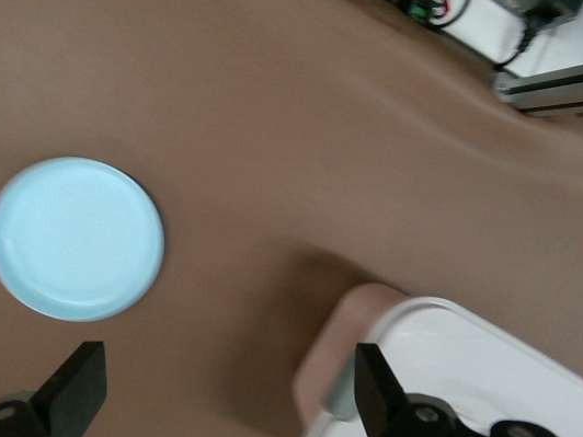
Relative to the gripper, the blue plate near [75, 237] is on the left.
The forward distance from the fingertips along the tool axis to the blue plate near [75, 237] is 0.323 meters.
